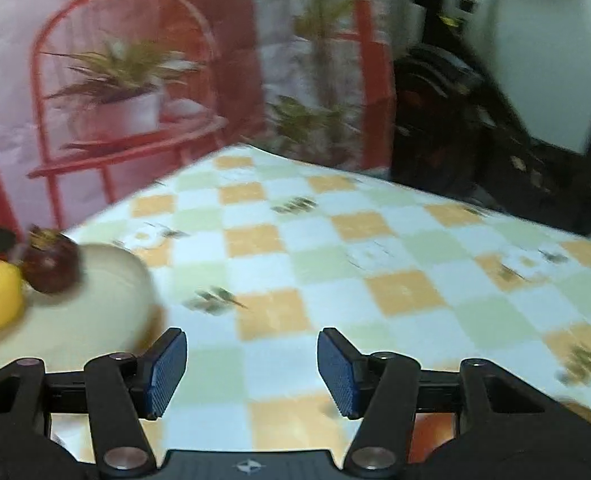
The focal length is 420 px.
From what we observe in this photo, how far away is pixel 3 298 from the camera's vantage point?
283mm

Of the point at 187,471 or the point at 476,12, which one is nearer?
the point at 187,471

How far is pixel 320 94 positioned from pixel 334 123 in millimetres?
89

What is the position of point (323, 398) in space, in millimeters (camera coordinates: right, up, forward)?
(19, -98, 249)

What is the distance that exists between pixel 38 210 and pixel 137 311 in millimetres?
662

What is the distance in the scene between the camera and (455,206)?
0.45 meters

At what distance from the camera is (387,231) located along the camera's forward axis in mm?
407

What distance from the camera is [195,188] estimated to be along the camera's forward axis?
0.52m

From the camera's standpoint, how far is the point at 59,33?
25.94 inches

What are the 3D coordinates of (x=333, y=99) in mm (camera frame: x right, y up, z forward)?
(102, 356, 1038)

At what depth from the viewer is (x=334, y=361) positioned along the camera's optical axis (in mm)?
120

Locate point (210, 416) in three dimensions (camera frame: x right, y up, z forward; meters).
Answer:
(-0.050, -0.108, 0.239)

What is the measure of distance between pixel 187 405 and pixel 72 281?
16.4 centimetres

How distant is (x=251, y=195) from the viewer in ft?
1.60

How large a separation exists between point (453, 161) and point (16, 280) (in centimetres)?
110.2

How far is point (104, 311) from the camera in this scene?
12.42 inches

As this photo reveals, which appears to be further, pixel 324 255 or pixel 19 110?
pixel 19 110

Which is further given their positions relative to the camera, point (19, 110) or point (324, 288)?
point (19, 110)

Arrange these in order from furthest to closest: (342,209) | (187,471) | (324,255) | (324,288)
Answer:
(342,209)
(324,255)
(324,288)
(187,471)

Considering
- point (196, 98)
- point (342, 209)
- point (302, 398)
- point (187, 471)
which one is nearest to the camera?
point (187, 471)

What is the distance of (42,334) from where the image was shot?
293 mm

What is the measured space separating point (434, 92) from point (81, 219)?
3.159 ft

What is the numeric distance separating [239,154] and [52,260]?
0.35 m
